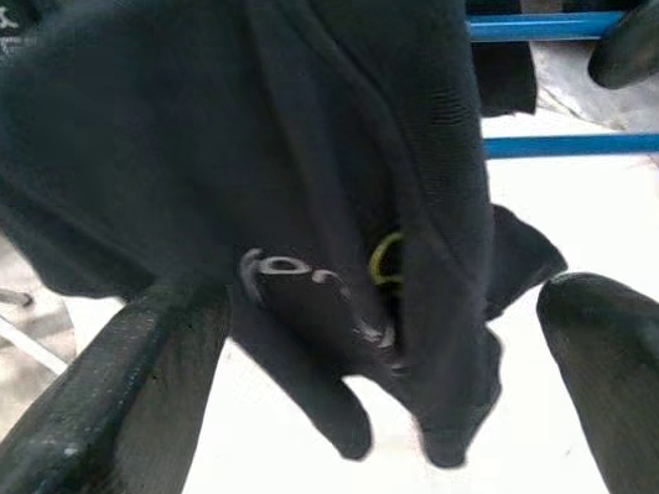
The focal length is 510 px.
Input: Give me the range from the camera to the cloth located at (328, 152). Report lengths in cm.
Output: Approximately 12.5 centimeters.
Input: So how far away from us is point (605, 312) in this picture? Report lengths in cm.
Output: Approximately 7.8 centimeters.
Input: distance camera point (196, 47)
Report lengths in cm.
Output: Approximately 11.9 centimeters.
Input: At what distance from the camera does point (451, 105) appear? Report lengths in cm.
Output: Approximately 10.7 centimeters.
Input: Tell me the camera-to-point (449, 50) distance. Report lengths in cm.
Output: Approximately 10.0 centimeters.
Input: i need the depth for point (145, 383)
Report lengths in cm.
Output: Approximately 6.4 centimeters.
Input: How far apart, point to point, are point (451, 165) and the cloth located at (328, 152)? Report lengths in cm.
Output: Approximately 3.0 centimeters.
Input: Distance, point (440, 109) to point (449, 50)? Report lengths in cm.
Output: Approximately 1.2 centimeters.
